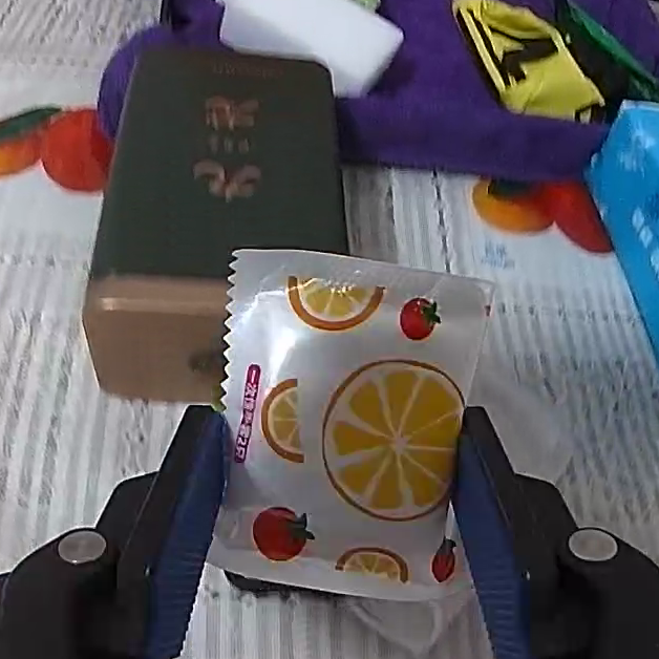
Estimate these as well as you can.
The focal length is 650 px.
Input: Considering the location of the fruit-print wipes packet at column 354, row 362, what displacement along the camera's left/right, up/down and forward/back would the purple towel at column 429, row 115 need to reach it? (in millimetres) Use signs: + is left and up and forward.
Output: [40, -83, -174]
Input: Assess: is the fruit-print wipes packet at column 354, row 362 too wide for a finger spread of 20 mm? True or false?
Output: true
